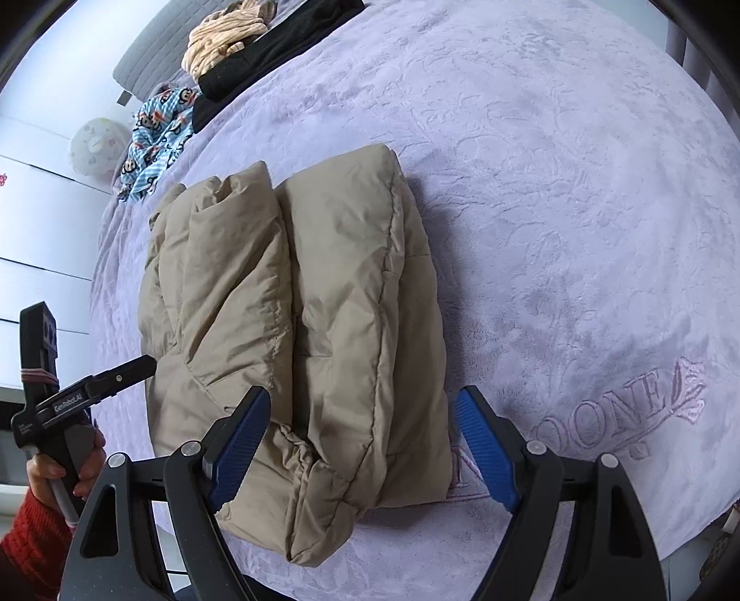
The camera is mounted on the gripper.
pixel of the lilac embossed plush bed cover ... (556, 207)
